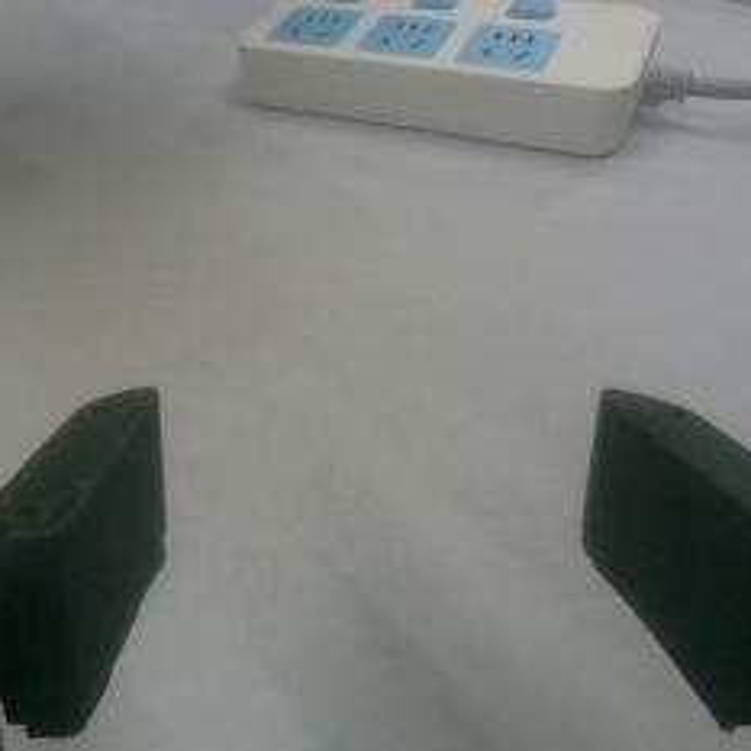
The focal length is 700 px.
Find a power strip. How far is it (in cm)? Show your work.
Position in the image: (507, 72)
Edge pixels: (239, 49), (644, 83)
Apparent span = √((644 - 239)² + (83 - 49)²) = 406 px
Real span ≈ 16.3 cm
Distance = focal length · real span / apparent span = 700 · 16.3 / 406 = 28.1 cm
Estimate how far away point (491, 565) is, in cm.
17.2
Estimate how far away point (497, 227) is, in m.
0.25
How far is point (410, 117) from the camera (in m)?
0.29
